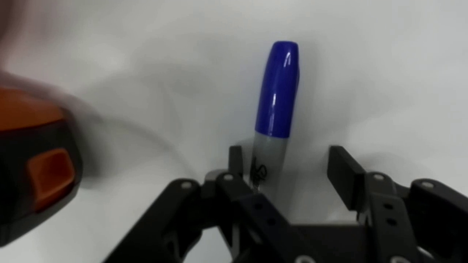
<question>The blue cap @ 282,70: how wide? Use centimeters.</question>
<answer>1.8 centimeters</answer>
